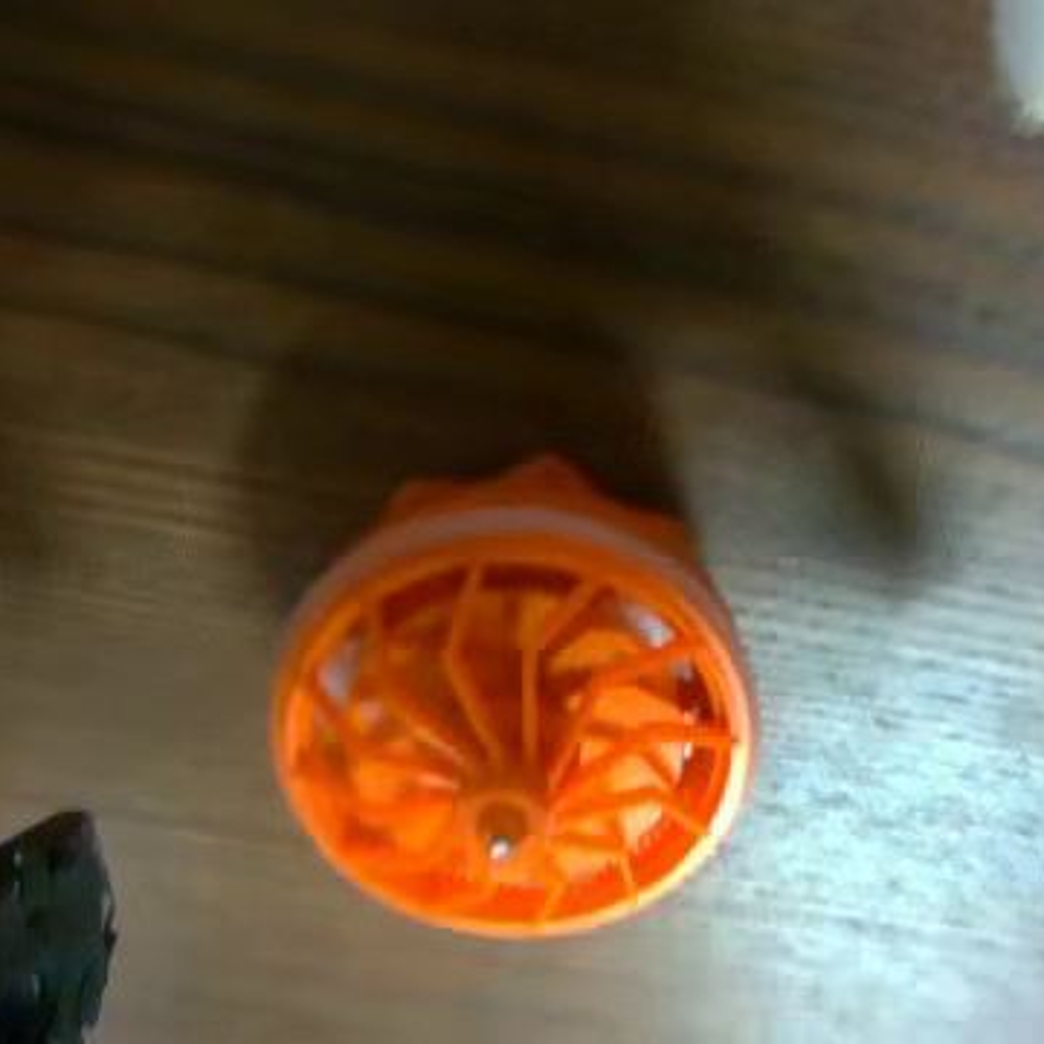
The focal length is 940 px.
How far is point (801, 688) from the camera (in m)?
0.122
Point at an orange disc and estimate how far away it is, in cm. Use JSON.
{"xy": [517, 685], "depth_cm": 9.2}
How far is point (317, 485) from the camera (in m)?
0.114
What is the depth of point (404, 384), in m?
0.109
